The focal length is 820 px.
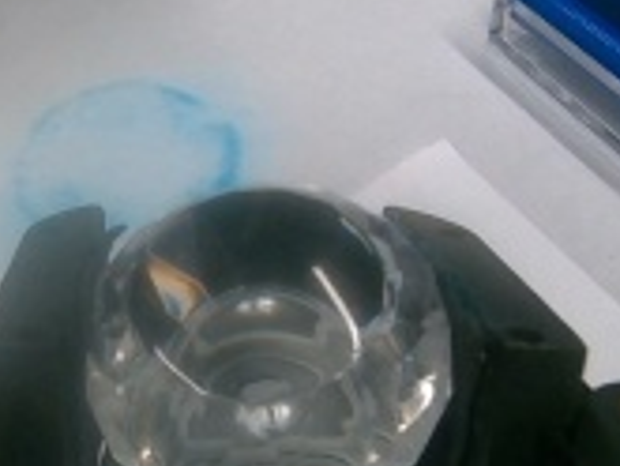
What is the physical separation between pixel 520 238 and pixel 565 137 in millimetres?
28

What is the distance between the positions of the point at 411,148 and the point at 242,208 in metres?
0.09

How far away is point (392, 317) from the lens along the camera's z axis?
0.08 meters

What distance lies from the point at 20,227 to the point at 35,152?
20 mm

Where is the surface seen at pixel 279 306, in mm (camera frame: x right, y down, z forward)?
(-3, 7, 84)

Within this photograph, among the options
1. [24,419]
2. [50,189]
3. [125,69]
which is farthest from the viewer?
[125,69]

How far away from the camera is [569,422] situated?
0.260ft

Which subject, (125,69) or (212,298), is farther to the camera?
(125,69)

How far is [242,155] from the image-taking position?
6.74 inches

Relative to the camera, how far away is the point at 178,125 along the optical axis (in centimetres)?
17.7

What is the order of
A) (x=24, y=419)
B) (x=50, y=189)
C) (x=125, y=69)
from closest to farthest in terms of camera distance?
(x=24, y=419)
(x=50, y=189)
(x=125, y=69)

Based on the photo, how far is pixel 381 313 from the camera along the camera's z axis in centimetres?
8.4

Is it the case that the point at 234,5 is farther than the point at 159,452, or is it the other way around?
the point at 234,5

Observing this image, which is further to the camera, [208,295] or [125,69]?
[125,69]

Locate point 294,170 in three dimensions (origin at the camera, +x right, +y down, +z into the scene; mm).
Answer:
(-4, -13, 169)

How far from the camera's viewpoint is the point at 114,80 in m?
0.18

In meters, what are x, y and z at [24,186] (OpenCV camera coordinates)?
(-0.061, -0.010, 0.167)

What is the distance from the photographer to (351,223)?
0.292 ft

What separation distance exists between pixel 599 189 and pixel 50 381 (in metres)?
0.12

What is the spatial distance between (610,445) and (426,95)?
0.12 m

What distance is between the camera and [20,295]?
82mm

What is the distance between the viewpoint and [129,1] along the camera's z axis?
0.660 ft
